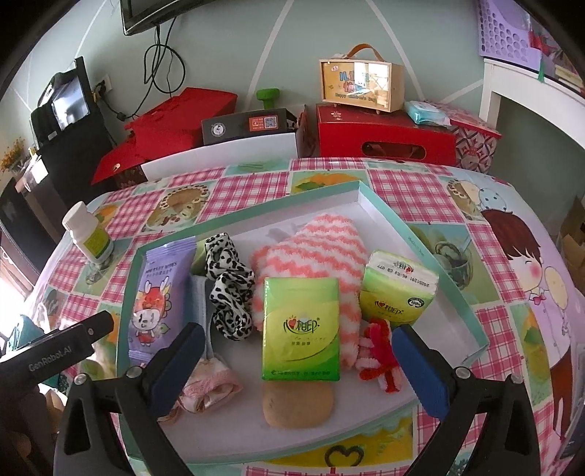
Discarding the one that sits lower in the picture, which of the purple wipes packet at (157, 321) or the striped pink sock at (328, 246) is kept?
The striped pink sock
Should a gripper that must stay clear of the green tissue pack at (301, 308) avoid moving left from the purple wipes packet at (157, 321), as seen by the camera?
No
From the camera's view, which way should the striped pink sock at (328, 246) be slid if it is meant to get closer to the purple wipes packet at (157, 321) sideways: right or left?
Left
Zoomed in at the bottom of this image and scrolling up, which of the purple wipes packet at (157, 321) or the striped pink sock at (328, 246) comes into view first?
The purple wipes packet
